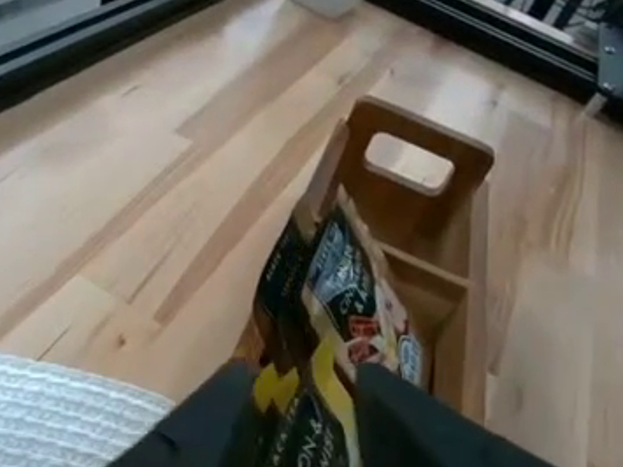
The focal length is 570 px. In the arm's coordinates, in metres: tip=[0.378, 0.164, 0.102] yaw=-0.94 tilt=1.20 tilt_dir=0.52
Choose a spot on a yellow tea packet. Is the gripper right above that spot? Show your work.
Yellow tea packet: pixel (304, 453)
Where the gripper would land: (278, 464)
Error right in the picture ≈ 0.007 m
Error up in the picture ≈ 0.004 m
Picture right, in the arm's axes = (cos(yaw), sin(yaw)) = (cos(-0.94), sin(-0.94)) = (0.590, -0.808)
Picture up, in the arm's axes = (-sin(yaw), cos(yaw)) = (0.808, 0.590)
Move = error right × picture right + error up × picture up = 0.007 × (0.590, -0.808) + 0.004 × (0.808, 0.590) = (0.007, -0.003) m
New position = tip + move = (0.378, 0.164) + (0.007, -0.003) = (0.385, 0.161) m
Length of the move = √(0.007² + (-0.003)²) = 0.008 m
Lined up (within 0.02 m)? 0.008 < 0.02, so yes
